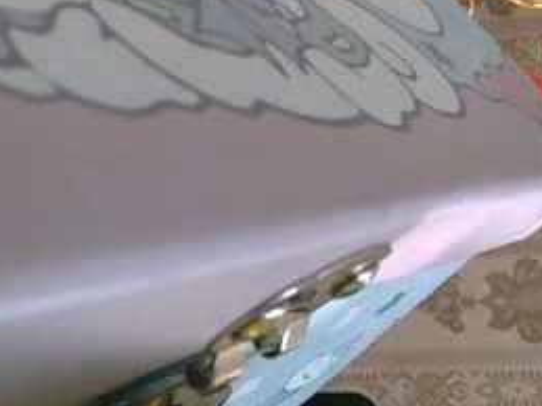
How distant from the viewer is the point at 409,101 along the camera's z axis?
10.1cm

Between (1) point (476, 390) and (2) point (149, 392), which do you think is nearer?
(2) point (149, 392)

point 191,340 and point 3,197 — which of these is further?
point 191,340

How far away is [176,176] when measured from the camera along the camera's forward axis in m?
0.063

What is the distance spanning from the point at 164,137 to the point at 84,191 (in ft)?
0.037

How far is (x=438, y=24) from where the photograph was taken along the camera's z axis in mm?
131

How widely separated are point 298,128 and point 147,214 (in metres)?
0.026

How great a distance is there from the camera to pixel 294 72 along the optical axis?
0.086 m

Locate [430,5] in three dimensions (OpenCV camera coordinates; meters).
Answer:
(0.025, -0.032, 0.135)

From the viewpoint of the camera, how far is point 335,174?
0.256ft

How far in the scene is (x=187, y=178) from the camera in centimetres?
6.3

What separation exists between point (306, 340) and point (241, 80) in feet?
0.109

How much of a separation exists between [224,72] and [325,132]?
0.012 m

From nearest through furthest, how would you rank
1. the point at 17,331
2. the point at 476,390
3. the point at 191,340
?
the point at 17,331 → the point at 191,340 → the point at 476,390

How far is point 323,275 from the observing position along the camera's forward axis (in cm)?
8.0

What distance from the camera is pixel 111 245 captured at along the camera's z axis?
0.176 feet

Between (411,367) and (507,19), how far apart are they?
0.311 meters

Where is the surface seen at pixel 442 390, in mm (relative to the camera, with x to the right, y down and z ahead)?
(137, 151, 671)

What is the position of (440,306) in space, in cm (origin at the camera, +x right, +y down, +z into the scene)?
(13.7, 8.5, 68.5)

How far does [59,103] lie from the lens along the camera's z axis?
0.194ft

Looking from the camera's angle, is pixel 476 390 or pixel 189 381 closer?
pixel 189 381

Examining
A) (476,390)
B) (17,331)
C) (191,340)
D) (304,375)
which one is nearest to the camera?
(17,331)

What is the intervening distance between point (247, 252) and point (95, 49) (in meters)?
0.021
